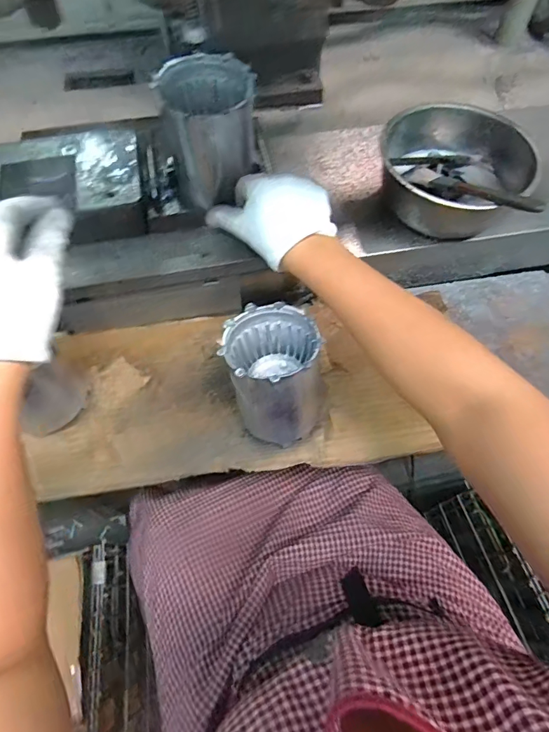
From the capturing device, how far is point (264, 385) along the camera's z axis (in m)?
0.394

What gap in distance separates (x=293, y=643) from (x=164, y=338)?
36.6 centimetres

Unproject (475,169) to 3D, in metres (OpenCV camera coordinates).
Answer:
(0.271, -0.264, 0.589)

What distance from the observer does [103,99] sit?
0.910 meters

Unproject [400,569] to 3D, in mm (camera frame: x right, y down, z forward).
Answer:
(153, 246, 529)

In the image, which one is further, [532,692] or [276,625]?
[276,625]

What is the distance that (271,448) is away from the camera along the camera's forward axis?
47.9cm

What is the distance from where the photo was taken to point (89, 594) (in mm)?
691

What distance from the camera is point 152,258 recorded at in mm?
492

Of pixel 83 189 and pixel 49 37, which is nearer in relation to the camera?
pixel 83 189

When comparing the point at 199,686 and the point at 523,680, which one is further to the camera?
the point at 199,686

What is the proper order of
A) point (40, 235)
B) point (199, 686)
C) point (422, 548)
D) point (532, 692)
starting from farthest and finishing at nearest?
point (422, 548)
point (199, 686)
point (40, 235)
point (532, 692)

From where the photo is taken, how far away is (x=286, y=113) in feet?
2.873

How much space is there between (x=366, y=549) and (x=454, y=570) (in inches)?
4.16

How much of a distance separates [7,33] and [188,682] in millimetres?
1241

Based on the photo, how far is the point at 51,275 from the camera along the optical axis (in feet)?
1.022

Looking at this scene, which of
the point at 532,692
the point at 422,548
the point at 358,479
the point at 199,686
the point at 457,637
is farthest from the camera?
the point at 358,479

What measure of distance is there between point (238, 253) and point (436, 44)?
88.0 cm

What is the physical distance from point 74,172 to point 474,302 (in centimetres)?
51.6

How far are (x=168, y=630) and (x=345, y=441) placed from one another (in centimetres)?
31.7

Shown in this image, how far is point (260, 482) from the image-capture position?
66.9cm

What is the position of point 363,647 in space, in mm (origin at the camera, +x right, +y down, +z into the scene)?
(61, 194, 301)

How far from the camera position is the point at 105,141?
50.6cm
